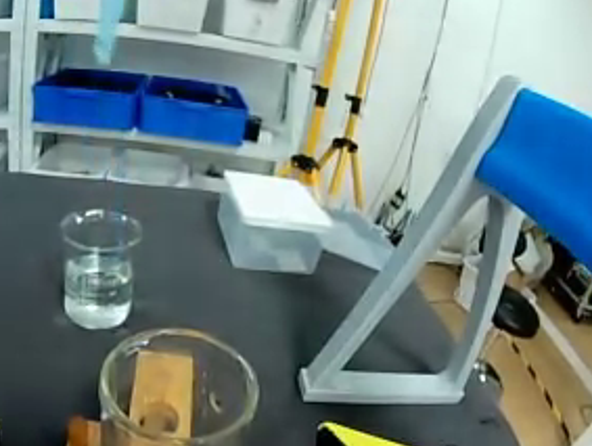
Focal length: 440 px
hey which is further back, the surface at x=488, y=63 or the surface at x=379, y=231
surface at x=488, y=63
hey which is further back, the surface at x=306, y=45 or the surface at x=392, y=74
surface at x=392, y=74
hey which is further back, the surface at x=329, y=72 or the surface at x=404, y=51
surface at x=404, y=51
